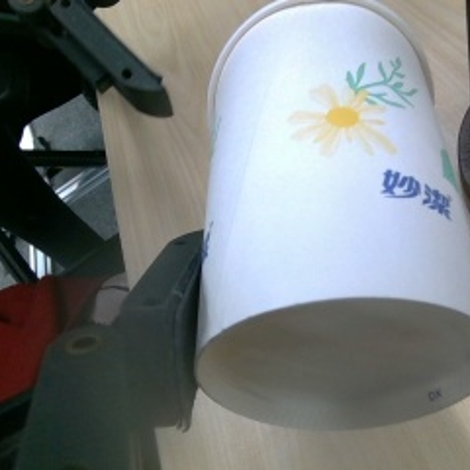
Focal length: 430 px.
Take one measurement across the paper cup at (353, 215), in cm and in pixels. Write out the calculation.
Real size ≈ 4.3 cm
Edges: (208, 215), (465, 215)
Size in pixels = 465 - 208 = 257 px
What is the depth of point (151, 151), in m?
0.284
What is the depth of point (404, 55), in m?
0.086
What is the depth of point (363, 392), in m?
0.078
